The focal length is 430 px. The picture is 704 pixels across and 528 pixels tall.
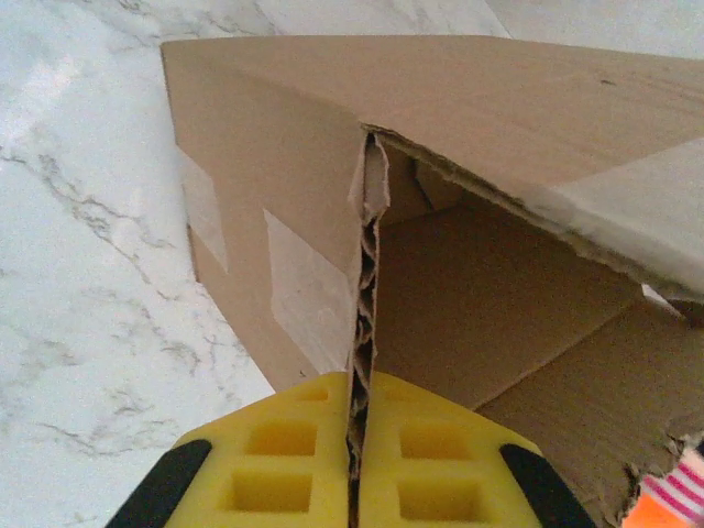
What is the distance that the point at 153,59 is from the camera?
0.245 m

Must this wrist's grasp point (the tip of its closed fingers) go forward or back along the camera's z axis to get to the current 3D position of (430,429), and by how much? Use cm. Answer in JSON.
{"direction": "back", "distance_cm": 2.5}

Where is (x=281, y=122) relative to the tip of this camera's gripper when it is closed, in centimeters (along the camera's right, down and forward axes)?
(-1.7, -6.3, 0.6)

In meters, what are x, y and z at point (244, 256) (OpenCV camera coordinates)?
(-0.040, -0.002, 0.162)

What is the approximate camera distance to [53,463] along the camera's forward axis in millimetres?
229

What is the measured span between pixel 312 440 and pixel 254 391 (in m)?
0.234

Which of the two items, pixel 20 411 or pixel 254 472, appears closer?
pixel 254 472

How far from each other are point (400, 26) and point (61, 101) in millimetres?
246

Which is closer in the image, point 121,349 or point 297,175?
point 297,175

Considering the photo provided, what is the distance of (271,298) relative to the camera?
14.9 centimetres

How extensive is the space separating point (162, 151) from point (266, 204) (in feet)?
0.526

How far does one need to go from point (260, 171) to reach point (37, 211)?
0.168 meters

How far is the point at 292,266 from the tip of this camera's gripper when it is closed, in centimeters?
4.2

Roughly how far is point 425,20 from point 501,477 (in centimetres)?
37.5

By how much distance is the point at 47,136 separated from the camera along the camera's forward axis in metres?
0.222

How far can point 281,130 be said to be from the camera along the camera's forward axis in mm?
102

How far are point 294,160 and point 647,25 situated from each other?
1.267ft

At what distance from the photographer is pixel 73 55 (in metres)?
0.226

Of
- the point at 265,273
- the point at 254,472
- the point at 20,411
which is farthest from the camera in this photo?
the point at 20,411

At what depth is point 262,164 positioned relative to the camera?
0.120 meters

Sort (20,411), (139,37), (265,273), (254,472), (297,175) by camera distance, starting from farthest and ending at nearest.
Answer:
1. (139,37)
2. (20,411)
3. (265,273)
4. (297,175)
5. (254,472)

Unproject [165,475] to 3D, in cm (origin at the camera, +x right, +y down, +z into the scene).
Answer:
(-2.4, 2.8, 5.6)

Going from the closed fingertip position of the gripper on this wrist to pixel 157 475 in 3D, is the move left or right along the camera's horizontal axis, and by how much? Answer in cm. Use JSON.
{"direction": "left", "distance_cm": 2.6}

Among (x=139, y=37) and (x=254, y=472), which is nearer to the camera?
(x=254, y=472)

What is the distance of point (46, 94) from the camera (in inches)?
8.69

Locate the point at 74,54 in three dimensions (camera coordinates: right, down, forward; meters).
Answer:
(-0.147, -0.110, 0.226)

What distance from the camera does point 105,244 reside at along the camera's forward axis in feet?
0.781
